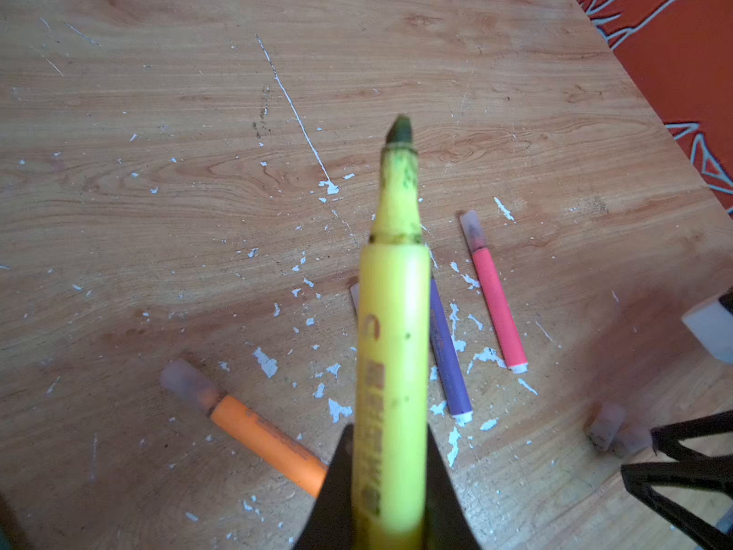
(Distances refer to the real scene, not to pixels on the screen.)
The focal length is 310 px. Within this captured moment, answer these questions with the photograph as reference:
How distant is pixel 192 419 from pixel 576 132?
48.9 cm

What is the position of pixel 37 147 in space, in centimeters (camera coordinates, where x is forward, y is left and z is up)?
(21.8, 22.4, 8.2)

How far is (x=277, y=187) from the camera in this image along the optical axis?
25.2 centimetres

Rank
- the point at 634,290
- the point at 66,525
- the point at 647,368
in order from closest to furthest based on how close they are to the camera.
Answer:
the point at 66,525 < the point at 647,368 < the point at 634,290

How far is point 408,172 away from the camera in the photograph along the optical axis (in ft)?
0.205

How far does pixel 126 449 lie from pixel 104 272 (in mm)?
101

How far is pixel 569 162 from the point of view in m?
0.356

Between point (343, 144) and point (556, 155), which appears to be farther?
point (556, 155)

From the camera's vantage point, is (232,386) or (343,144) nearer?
(232,386)

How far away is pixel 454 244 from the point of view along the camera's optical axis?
0.903 feet

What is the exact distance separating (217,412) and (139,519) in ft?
0.186

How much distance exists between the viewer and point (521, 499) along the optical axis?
21.6 cm

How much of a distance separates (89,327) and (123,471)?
79 mm

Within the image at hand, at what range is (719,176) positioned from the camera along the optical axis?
46.3 cm

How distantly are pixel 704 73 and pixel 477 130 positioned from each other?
17.57 inches

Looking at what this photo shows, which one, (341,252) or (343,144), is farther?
(343,144)

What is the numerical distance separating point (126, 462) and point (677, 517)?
0.320m

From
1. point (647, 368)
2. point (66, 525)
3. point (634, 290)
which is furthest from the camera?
point (634, 290)

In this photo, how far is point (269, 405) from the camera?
0.200 metres

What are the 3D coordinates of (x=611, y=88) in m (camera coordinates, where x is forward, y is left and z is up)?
(0.443, -0.373, 0.265)

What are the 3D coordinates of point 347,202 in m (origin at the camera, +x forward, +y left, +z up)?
(0.263, 0.015, 0.058)

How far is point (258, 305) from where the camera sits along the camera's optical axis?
0.218 metres

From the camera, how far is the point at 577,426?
0.244m
